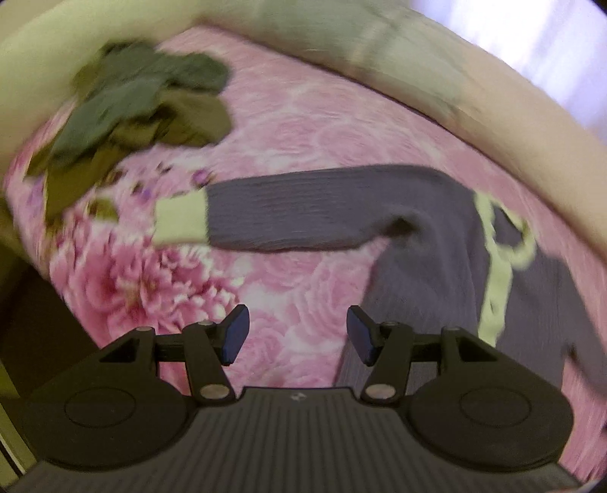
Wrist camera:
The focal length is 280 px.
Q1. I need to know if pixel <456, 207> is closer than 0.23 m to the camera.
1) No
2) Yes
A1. 1

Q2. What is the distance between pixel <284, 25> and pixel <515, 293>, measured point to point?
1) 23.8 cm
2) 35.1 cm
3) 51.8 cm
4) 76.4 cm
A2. 4

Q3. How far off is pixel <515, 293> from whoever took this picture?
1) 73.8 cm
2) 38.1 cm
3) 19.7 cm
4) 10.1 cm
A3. 2

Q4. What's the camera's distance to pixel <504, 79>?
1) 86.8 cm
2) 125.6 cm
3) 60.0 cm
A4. 3

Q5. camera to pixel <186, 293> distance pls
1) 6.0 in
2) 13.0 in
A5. 2

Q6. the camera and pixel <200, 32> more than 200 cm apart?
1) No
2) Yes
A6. 1

